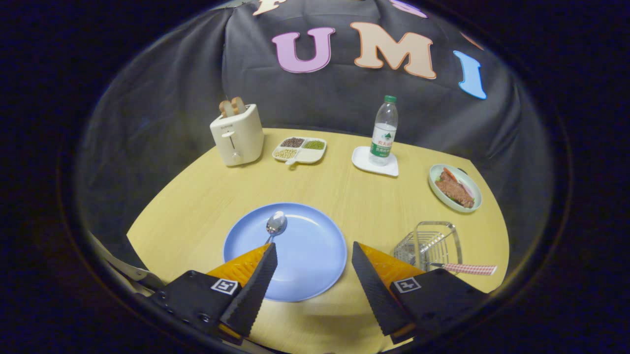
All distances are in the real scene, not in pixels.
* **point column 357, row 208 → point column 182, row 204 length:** 48.0 cm
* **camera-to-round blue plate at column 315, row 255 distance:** 24.4 cm
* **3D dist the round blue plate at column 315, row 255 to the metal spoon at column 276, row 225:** 9.8 cm
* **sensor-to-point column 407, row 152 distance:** 51.9 cm
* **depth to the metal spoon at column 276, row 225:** 28.7 cm
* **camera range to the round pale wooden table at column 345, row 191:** 37.1 cm
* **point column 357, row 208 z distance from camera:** 33.3 cm
